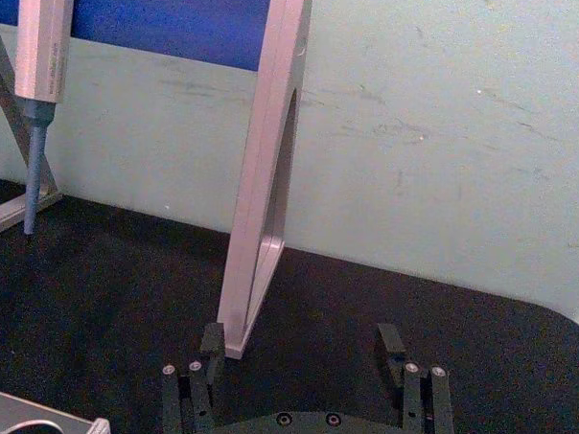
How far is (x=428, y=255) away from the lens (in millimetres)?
423

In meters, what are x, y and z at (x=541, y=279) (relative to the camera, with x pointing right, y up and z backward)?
(0.274, -0.068, -0.413)

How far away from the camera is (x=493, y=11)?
12.48 inches

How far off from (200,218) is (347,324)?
8.55 inches

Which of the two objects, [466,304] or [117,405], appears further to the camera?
[466,304]

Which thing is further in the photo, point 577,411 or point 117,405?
point 577,411

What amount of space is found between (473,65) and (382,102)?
8.2 cm

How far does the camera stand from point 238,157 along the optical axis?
0.41 meters

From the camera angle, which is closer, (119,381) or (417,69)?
(119,381)

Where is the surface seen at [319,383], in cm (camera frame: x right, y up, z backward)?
(2.3, -12.6, -28.4)

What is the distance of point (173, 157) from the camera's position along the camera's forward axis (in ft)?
1.40

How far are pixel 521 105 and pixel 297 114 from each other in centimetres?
21.2

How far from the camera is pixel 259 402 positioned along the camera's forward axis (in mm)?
261

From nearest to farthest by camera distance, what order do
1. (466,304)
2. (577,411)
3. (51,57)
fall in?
1. (51,57)
2. (577,411)
3. (466,304)

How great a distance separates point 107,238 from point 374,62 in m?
0.32

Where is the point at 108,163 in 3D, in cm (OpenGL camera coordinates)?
(-21.5, 6.4, -44.3)

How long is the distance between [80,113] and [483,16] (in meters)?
0.42

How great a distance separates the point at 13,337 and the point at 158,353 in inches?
4.21

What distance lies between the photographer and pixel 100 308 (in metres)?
0.31

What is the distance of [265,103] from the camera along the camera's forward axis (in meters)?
0.24

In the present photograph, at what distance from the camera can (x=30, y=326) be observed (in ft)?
0.94

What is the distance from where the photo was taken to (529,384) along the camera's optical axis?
31.7 cm

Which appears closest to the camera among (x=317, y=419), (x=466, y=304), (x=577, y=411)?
(x=317, y=419)
